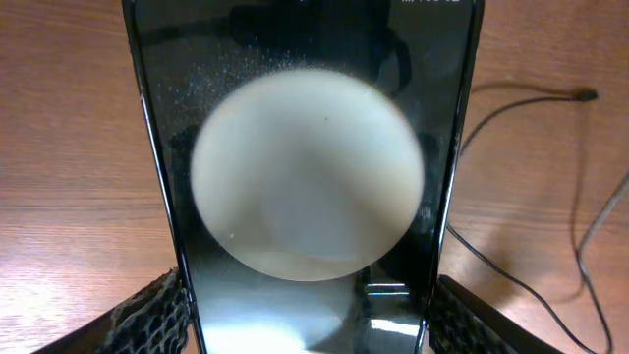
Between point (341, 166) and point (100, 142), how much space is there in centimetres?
29.8

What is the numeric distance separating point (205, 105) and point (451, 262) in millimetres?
371

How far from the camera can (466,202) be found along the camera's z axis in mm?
360

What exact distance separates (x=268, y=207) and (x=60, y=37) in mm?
308

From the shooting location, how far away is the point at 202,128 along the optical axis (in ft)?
0.248

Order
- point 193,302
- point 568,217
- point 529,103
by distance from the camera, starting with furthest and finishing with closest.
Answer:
point 568,217, point 529,103, point 193,302

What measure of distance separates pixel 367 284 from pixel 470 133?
0.304m

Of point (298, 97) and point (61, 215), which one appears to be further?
point (61, 215)

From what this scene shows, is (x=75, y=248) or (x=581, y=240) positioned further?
(x=581, y=240)

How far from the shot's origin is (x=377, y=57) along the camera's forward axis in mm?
71

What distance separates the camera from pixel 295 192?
0.082 m

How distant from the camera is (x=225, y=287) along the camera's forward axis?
0.092 meters

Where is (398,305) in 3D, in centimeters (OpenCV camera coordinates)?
(2.5, 3.8, 9.5)

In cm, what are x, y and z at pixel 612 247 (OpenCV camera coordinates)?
(38.0, 8.9, 40.3)

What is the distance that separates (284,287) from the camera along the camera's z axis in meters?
0.092

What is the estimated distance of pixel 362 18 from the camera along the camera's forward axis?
0.225 ft

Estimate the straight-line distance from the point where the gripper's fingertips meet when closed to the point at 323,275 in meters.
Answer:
0.008

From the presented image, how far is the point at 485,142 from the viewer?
34.8 cm

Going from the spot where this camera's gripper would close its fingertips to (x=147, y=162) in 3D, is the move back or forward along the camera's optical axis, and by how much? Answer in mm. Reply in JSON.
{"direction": "forward", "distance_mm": 208}

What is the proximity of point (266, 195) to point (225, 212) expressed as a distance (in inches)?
0.47

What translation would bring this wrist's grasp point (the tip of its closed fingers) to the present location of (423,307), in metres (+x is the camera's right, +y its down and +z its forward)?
(0.033, 0.005, 0.000)

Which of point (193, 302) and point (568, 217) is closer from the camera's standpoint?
point (193, 302)

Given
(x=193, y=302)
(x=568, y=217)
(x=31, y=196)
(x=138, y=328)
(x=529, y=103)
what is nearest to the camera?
(x=138, y=328)

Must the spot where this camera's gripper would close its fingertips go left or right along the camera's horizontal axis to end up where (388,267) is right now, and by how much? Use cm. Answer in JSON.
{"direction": "right", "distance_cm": 2.2}

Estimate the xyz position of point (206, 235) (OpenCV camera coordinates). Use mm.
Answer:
(-29, 16, 86)

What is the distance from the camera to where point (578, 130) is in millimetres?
361
